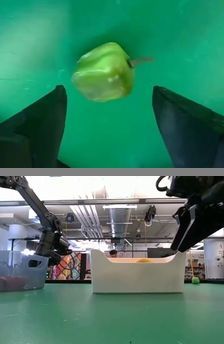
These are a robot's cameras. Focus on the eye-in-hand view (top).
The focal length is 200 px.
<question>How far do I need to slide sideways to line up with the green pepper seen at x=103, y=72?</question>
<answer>Left by 0.4 cm</answer>
